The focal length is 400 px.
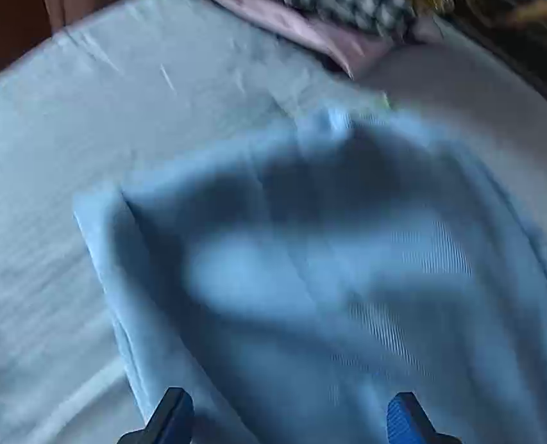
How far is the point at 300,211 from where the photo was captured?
0.168 meters

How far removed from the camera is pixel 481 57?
439mm

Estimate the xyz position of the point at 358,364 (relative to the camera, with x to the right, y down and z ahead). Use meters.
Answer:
(0.036, 0.059, 0.154)

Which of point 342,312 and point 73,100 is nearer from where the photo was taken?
point 342,312

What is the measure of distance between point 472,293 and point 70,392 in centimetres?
20.6

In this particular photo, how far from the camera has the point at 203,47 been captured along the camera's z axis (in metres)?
0.335

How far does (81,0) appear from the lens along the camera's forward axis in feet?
3.439

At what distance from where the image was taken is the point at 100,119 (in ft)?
0.884

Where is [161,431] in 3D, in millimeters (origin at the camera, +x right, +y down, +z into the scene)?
(-28, 50, 84)

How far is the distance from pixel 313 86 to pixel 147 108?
138 mm

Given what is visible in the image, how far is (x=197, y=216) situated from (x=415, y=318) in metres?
0.103

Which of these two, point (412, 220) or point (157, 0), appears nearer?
point (412, 220)

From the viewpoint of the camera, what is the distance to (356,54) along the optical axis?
1.069 ft

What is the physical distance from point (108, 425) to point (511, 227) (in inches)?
9.28

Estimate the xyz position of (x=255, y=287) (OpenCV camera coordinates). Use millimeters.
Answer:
(-7, 27, 159)

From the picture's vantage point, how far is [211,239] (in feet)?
0.526

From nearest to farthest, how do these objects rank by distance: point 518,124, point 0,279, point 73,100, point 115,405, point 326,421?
point 326,421 → point 115,405 → point 0,279 → point 73,100 → point 518,124

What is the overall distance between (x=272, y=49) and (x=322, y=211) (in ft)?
0.783

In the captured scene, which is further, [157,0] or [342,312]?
[157,0]

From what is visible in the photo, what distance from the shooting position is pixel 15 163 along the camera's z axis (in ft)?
0.789

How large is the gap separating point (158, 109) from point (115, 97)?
0.136ft

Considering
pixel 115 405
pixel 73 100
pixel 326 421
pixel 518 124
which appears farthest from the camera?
pixel 518 124

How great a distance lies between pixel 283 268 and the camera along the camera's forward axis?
0.163 m
